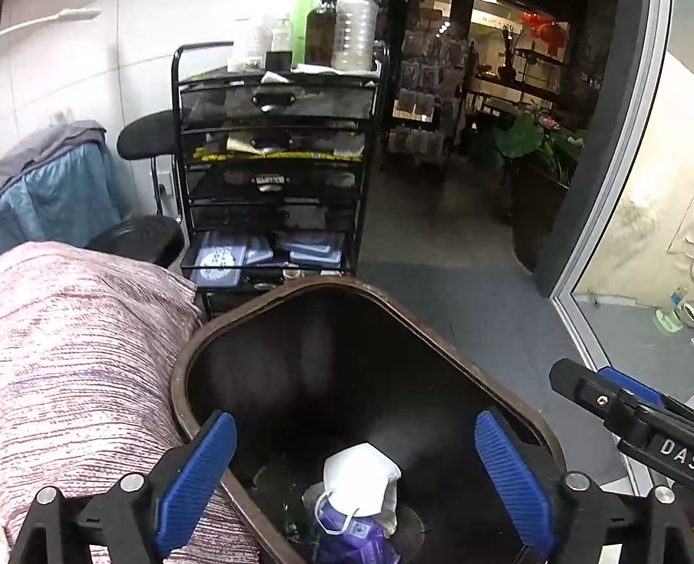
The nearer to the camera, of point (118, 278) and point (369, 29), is point (118, 278).
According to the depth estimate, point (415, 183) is 2.43 metres from the camera.
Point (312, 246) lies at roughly 0.69 metres from the camera.
